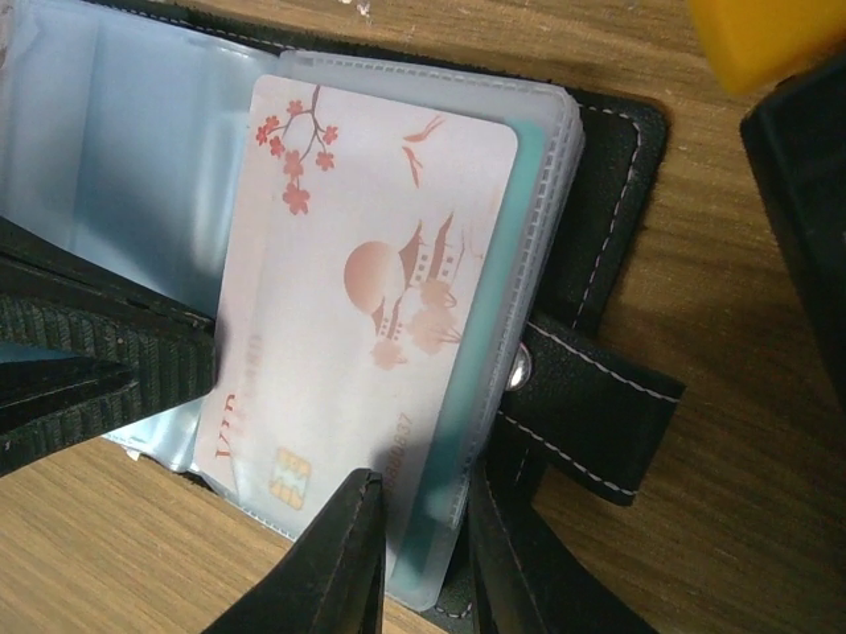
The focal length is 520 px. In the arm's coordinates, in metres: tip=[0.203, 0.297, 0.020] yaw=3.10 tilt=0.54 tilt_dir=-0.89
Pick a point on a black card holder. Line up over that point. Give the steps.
Black card holder: at (591, 412)
Going straight down, the gripper lands at: (427, 496)
Offset right in the picture ≈ 0.029 m
Offset up in the picture ≈ 0.019 m
Picture right, in the arm's axes = (cos(yaw), sin(yaw)) = (cos(3.10), sin(3.10)) = (-0.999, 0.042)
Picture up, in the arm's axes = (-sin(yaw), cos(yaw)) = (-0.042, -0.999)
Move = offset right · picture right + offset up · picture up = 0.029 · (-0.999, 0.042) + 0.019 · (-0.042, -0.999) = (-0.030, -0.018) m
New position = tip + move = (0.203, 0.297) + (-0.030, -0.018) = (0.173, 0.279) m
Length of the move = √((-0.030)² + (-0.018)²) = 0.035 m
Lined up before the move (within 0.02 m)? 0.035 ≥ 0.02, so no
